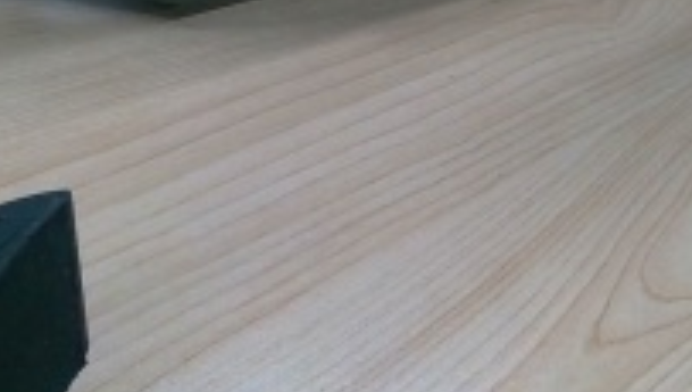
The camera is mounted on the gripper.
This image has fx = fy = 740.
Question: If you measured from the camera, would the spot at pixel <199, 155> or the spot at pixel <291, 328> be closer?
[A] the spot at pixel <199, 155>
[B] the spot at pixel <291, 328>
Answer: [B] the spot at pixel <291, 328>

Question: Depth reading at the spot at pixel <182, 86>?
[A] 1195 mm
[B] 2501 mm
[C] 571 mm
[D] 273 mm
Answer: [D] 273 mm

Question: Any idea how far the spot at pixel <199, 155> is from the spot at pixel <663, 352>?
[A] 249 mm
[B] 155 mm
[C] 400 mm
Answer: [B] 155 mm

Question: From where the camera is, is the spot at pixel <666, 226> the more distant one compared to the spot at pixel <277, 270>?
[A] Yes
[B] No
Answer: [A] Yes

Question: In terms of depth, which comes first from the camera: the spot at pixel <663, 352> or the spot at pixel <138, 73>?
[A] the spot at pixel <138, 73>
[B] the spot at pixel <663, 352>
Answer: [B] the spot at pixel <663, 352>

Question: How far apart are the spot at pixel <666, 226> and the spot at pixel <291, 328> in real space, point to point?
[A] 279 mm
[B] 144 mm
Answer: [B] 144 mm

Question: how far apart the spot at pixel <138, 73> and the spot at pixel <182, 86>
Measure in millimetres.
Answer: 18 mm

